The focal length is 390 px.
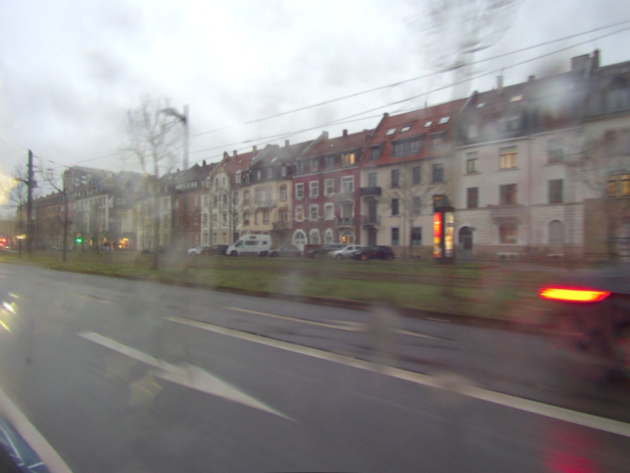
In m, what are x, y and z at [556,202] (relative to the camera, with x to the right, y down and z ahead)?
(21.39, -2.94, 34.73)

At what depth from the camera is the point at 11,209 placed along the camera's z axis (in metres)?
34.1

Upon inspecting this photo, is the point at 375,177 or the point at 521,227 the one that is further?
the point at 375,177

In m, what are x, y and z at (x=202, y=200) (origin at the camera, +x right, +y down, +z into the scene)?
(-20.78, -6.40, 72.68)

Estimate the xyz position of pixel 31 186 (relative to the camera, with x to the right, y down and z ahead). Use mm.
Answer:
(-21942, -3783, 30454)

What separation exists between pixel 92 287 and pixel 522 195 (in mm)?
35742

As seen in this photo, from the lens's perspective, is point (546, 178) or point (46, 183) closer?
point (46, 183)

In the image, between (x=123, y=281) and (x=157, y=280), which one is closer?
(x=157, y=280)

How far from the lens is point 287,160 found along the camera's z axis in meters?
62.3

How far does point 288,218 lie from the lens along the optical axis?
5732cm

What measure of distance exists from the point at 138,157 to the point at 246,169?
51918 millimetres

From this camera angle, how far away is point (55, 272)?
72.4 feet

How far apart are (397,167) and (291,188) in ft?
57.5

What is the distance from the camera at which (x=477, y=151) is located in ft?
129

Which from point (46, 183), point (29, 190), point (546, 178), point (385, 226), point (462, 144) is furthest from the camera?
point (385, 226)

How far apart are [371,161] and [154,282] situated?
3759 centimetres

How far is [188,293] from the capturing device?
1177 centimetres

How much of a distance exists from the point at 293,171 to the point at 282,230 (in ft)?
28.5

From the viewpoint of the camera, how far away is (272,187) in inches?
2341

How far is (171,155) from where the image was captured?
1678cm

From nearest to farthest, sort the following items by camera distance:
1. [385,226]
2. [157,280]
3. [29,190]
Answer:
[157,280]
[29,190]
[385,226]

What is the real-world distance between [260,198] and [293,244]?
9.82 meters

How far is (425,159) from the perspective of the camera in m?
42.8
